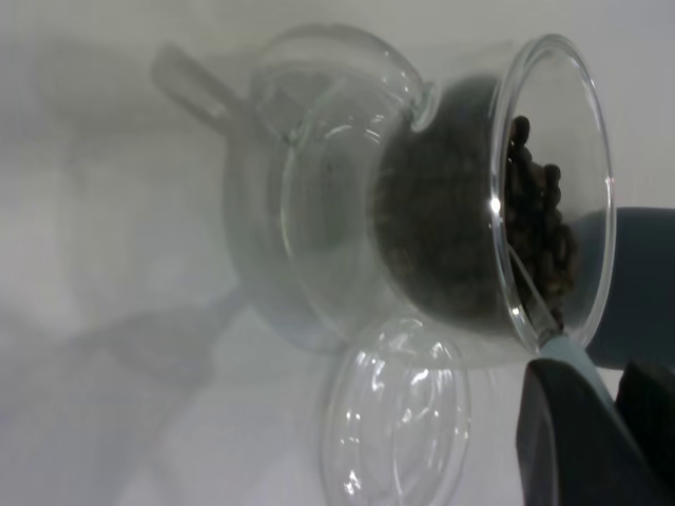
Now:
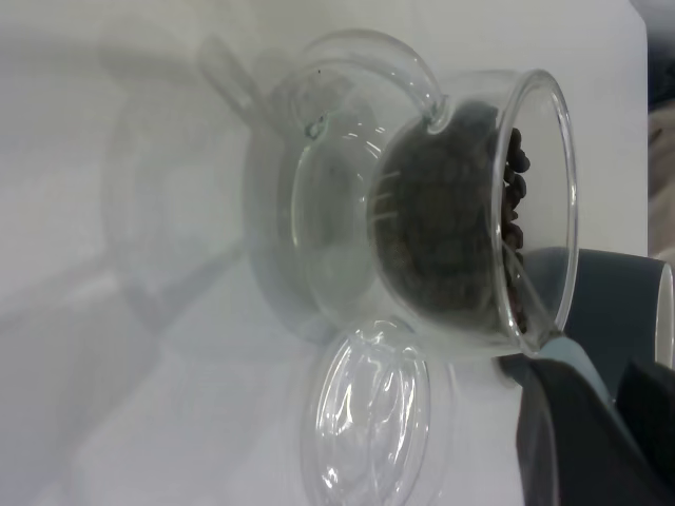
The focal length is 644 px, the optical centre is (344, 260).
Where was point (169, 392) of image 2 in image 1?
[158, 433]
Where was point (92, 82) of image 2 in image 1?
[29, 118]
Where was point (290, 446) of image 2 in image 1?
[307, 467]
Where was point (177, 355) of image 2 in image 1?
[163, 393]
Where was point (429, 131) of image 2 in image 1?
[413, 128]
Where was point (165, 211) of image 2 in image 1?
[132, 243]
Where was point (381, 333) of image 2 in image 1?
[403, 333]
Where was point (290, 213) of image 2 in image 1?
[283, 222]
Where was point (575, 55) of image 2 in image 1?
out of view
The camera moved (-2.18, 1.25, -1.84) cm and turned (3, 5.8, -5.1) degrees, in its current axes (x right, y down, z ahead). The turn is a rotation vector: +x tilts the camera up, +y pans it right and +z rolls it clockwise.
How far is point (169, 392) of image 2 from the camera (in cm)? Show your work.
In image 1: (158, 433)
Lens distortion: small
With the camera's turn undone = (158, 433) rotated by (-3, -5.8, 5.1) degrees = (64, 456)
Disparity in x = 64 - 169 = -105 px
Pixels from centre = 64 - 344 = -280 px
Depth = (focal length · move right - pixels from centre · move ahead) / disparity = (644 · (-2.18) - (-280) · (-1.84)) / (-105) = (-1403.92 - 515.2) / (-105) = -1919.12 / (-105) = 18.3 cm
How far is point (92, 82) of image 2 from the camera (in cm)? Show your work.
In image 1: (29, 118)
Lens distortion: small
With the camera's turn undone = (29, 118) rotated by (-3, -5.8, 5.1) degrees = (-39, 115)
Disparity in x = -39 - 92 = -131 px
Pixels from centre = -39 - 344 = -383 px
Depth = (focal length · move right - pixels from centre · move ahead) / disparity = (644 · (-2.18) - (-383) · (-1.84)) / (-131) = (-1403.92 - 704.72) / (-131) = -2108.64 / (-131) = 16.1 cm
